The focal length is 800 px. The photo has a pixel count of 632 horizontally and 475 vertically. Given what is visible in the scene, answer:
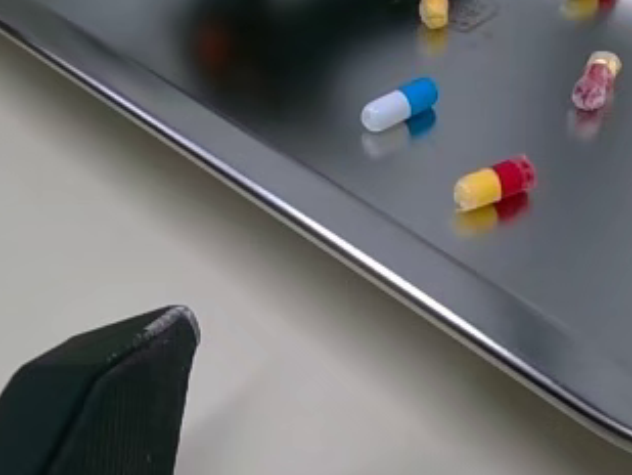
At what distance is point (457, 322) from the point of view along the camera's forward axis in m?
0.122

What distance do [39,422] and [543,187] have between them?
13.9 cm

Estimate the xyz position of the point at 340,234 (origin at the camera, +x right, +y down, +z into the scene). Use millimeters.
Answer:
(4, 0, 136)

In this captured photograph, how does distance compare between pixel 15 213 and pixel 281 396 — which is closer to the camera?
pixel 281 396

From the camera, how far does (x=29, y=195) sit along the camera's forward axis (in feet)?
0.588

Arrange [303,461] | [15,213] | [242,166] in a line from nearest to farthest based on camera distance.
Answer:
[303,461] → [242,166] → [15,213]

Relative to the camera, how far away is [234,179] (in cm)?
15.0

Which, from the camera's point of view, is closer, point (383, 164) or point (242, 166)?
point (242, 166)

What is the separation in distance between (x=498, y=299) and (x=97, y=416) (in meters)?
0.072

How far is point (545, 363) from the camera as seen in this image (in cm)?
11.5

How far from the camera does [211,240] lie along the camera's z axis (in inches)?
6.56

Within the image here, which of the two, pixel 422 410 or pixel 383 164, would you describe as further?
pixel 383 164

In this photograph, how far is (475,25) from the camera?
0.772 feet

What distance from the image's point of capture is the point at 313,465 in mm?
128

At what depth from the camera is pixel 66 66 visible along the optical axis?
0.180m

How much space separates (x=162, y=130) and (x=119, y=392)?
0.093 m

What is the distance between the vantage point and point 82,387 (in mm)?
72

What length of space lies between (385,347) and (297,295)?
21 mm

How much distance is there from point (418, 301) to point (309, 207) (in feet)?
0.092

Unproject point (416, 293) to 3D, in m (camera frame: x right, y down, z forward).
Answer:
(0.016, 0.009, 0.126)

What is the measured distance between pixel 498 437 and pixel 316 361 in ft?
0.114

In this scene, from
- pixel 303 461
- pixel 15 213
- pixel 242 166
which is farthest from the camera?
pixel 15 213

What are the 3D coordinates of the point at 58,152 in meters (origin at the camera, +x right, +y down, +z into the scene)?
(-0.057, -0.019, 0.190)
